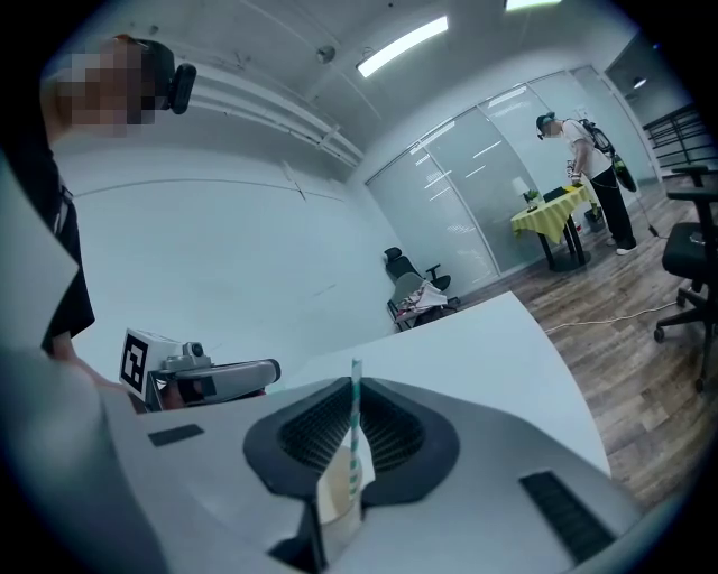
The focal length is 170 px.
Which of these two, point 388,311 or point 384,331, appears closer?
point 384,331

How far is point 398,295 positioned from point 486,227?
1542mm

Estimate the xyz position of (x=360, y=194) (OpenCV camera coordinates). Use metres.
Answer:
(0.015, -1.542, 2.486)

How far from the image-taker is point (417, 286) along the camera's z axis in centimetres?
182.6

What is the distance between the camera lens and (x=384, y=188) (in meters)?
2.334

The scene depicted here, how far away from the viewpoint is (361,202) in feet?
8.242

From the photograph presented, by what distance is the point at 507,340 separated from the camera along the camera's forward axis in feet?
0.807

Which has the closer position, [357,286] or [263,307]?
[263,307]

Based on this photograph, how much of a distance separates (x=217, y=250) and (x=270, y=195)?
732mm

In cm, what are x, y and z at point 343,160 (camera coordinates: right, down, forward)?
(-23.2, -190.4, 211.1)

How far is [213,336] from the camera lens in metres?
0.605

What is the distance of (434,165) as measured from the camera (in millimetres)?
1917

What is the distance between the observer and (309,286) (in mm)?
1157

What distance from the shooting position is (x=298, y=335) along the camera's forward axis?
0.946 m

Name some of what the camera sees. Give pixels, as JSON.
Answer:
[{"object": "straw", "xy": [355, 443]}]

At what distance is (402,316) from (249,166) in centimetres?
204.8

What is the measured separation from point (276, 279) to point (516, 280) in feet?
8.302
